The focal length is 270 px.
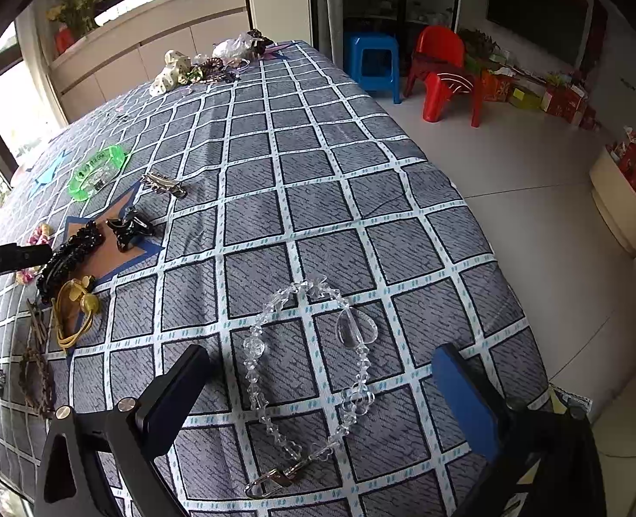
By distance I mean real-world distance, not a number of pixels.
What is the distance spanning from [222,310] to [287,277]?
0.118 feet

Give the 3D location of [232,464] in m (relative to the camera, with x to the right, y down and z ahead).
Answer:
(-0.037, 0.087, 0.083)

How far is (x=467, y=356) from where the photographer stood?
101mm

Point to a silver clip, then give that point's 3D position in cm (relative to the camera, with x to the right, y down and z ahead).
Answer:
(165,184), at (-11.1, -5.5, 16.6)

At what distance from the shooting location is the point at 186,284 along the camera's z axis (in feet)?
0.425

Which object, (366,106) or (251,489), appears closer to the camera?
(251,489)

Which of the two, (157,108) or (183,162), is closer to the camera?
(183,162)

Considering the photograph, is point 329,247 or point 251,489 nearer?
point 251,489

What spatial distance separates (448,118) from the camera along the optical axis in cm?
125.6

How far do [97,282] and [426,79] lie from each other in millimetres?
1571

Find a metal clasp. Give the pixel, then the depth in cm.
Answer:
[275, 478], 7.5 cm

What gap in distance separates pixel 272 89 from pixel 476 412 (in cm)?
34.6

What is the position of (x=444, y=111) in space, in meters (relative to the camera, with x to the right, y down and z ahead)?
(0.765, -0.911, 1.308)

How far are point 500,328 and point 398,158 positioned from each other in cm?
12.8

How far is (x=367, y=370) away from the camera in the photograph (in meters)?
0.106

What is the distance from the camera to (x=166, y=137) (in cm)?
22.4

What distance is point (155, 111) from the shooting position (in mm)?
278

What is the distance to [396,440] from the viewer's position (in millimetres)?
88

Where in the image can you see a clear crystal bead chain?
(305, 379)

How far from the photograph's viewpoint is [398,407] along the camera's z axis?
3.77 inches
